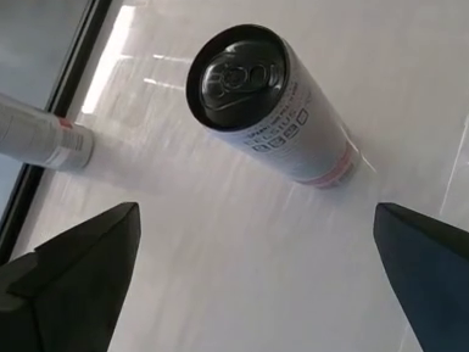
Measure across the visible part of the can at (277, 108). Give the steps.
True size ≈ 4.9 cm
Opposite edges: (239, 147), (310, 77)
Size in pixels = √((310 − 239)² + (147 − 77)²) = 100 px
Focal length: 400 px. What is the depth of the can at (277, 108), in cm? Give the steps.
Distance = focal length × true size ÷ size in pixels = 400 × 4.9 ÷ 100 = 19.6 cm
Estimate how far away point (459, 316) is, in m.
0.075
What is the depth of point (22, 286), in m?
0.060
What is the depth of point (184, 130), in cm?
39.4
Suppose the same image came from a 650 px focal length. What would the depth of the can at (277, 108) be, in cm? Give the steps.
Distance = focal length × true size ÷ size in pixels = 650 × 4.9 ÷ 100 = 31.9 cm
